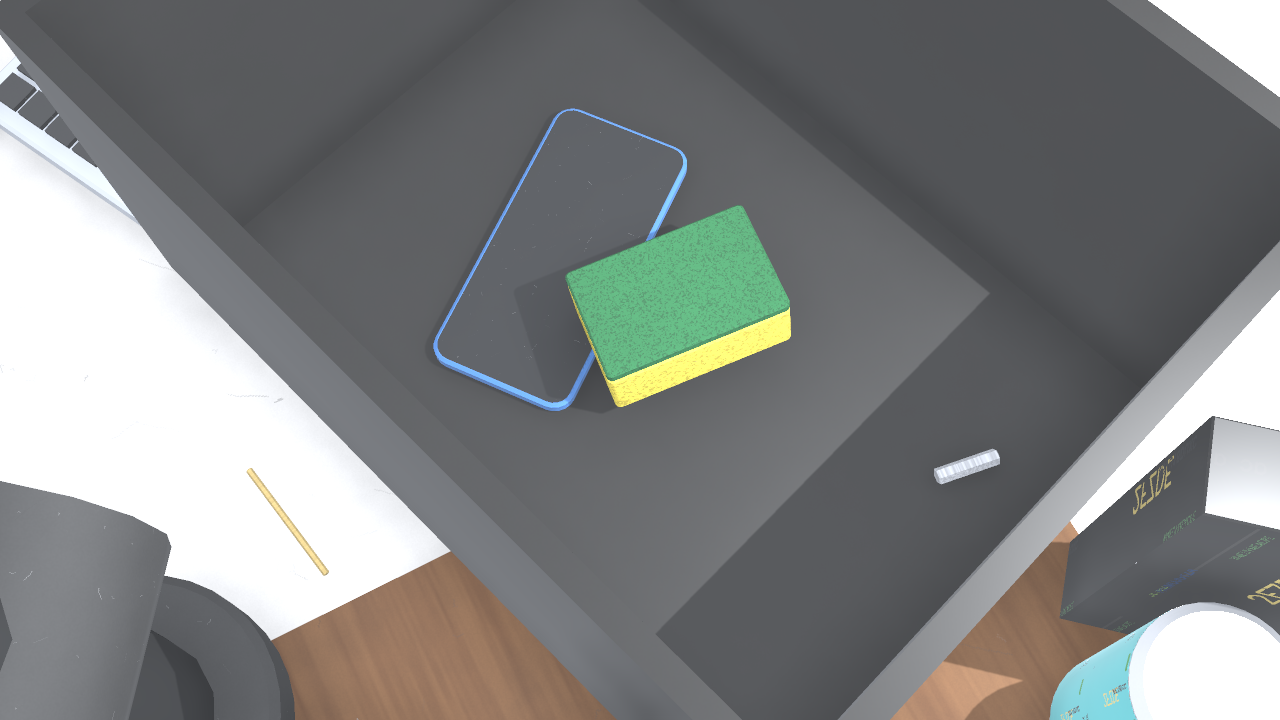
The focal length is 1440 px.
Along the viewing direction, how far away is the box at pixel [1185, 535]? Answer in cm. 51.5
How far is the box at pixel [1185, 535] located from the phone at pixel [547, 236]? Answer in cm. 34.2
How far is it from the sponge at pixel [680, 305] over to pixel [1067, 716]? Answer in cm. 24.5
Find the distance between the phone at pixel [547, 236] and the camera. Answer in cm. 72.2
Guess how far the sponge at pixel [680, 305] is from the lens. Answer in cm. 66.0
